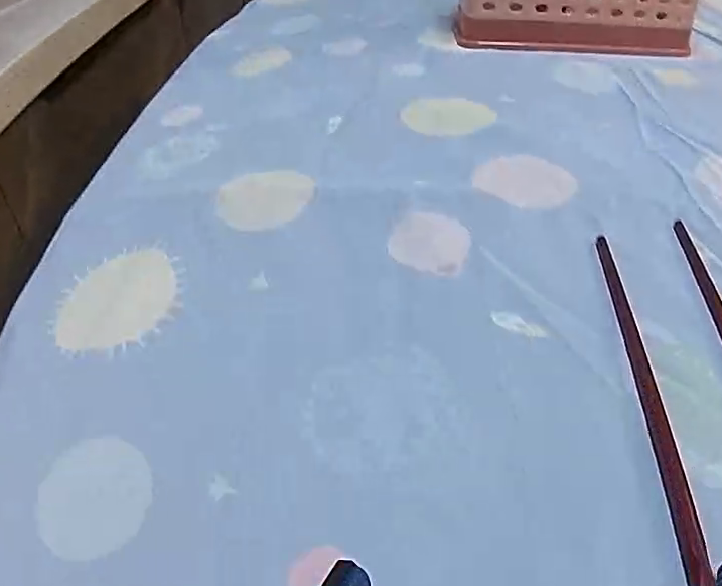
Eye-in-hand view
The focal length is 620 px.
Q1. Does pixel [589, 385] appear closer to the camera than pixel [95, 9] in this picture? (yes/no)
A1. Yes.

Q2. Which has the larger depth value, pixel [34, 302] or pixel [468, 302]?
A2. Pixel [34, 302].

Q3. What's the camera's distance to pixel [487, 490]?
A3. 16.8 centimeters.

